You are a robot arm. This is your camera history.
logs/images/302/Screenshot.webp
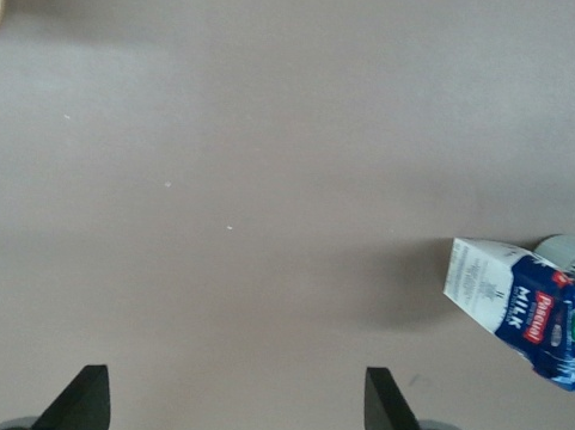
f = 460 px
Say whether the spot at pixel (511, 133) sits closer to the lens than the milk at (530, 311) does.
No
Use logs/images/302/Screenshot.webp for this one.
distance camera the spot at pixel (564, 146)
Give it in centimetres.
53.7 centimetres
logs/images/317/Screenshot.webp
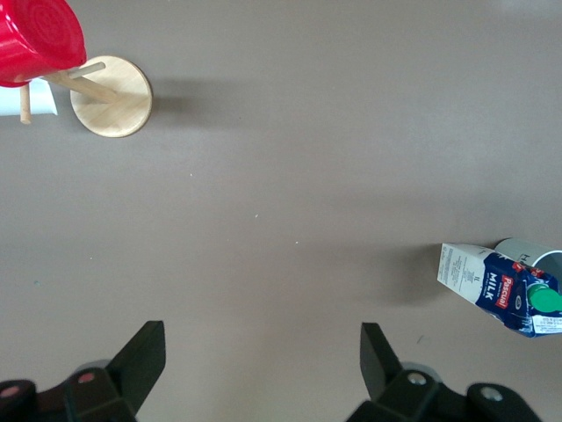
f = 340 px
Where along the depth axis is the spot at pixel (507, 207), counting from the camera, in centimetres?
60.5 centimetres
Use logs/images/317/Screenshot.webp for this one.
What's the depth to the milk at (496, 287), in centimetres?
47.7 centimetres
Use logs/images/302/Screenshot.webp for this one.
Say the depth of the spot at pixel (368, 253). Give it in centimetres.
54.8 centimetres
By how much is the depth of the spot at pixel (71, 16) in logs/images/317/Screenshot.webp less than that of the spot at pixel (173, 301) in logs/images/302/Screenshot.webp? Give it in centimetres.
25.4 centimetres
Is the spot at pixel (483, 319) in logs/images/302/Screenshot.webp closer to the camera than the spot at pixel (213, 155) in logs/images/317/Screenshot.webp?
Yes
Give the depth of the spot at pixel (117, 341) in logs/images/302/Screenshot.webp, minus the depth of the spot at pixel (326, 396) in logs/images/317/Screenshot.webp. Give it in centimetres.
-10.2 centimetres
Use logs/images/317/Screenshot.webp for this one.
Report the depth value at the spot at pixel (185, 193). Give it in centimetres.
57.9 centimetres
